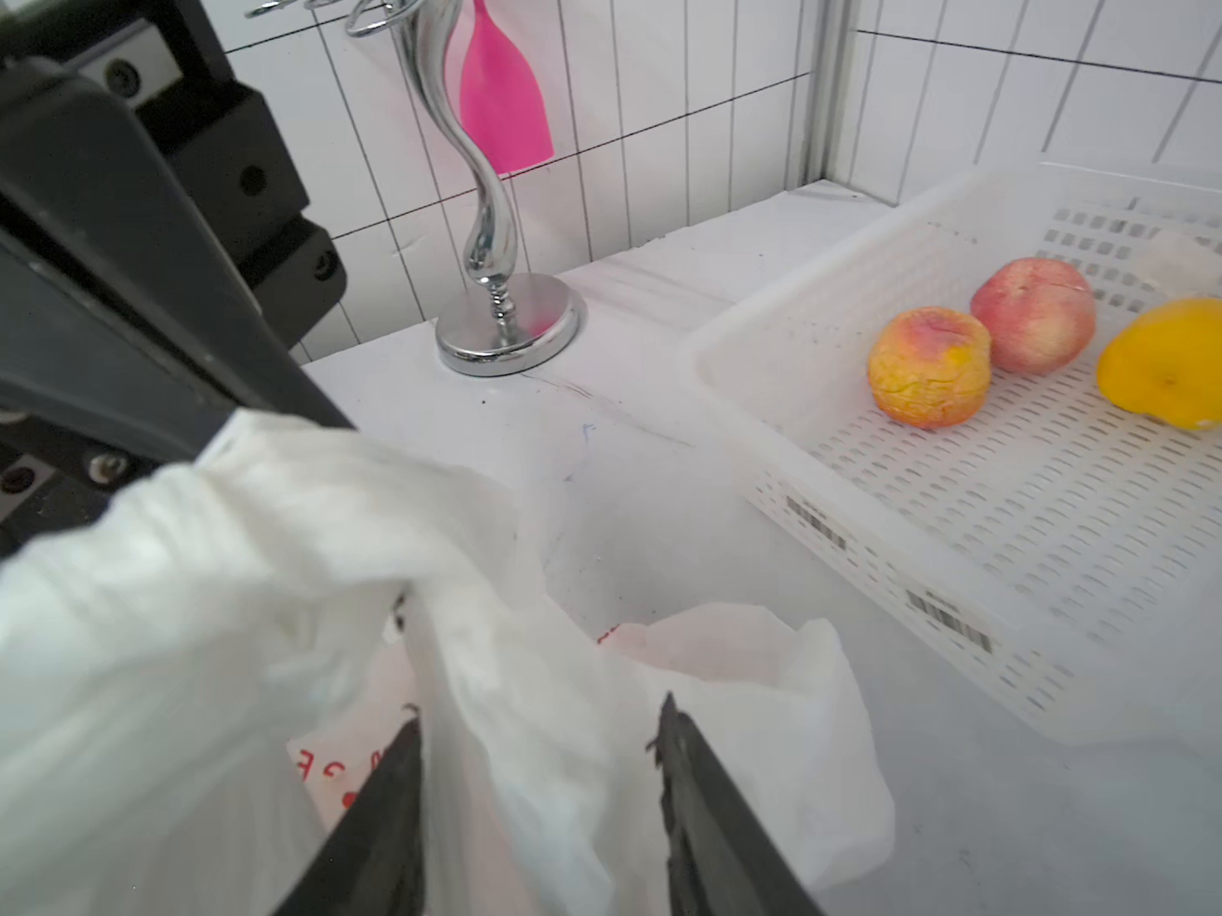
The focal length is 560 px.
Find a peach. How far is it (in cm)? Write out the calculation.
Pixel: (1033, 304)
Edges: (1014, 261), (1060, 368)
Size in the image = √((1060 - 1014)² + (368 - 261)²) = 116 px
Actual size ≈ 7.5 cm
Depth = focal length × actual size / size in the image = 560 × 7.5 / 116 = 36.2 cm
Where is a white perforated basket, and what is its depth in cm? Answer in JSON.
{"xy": [1122, 564], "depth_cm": 30.2}
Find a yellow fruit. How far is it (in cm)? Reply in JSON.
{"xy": [1188, 366], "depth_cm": 32.0}
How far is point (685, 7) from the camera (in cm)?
58.1
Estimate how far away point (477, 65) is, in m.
0.51
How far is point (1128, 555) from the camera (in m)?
0.30
